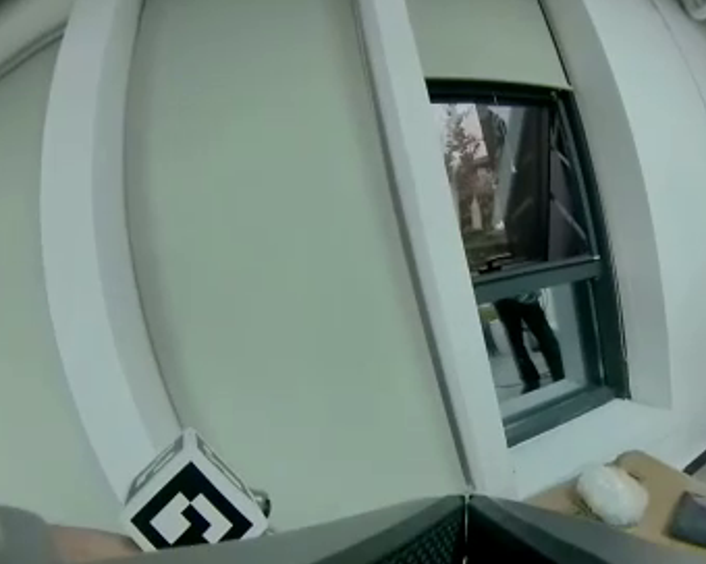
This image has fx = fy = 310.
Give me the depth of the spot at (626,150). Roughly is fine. Its depth is about 87 centimeters.
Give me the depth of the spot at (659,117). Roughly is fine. Its depth is about 85 centimeters.
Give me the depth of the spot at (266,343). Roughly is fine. Its depth is about 91 centimeters.
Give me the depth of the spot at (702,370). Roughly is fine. Its depth is about 74 centimeters.
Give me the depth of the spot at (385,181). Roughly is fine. Its depth is about 97 centimeters.
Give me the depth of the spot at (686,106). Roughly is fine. Its depth is about 86 centimeters.
